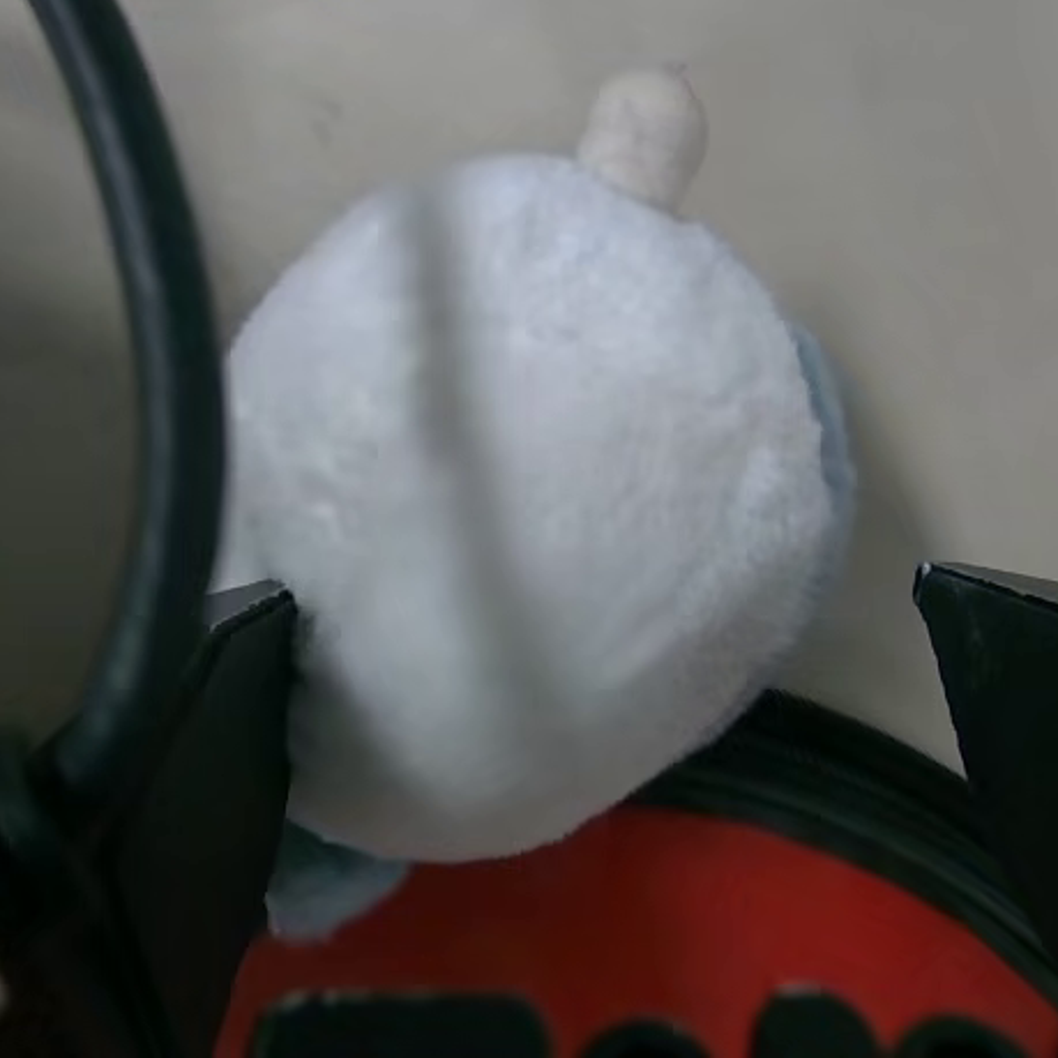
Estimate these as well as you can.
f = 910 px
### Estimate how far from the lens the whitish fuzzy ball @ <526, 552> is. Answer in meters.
Estimated at 0.085 m.

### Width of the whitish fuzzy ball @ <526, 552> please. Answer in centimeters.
6.3 cm, roughly.

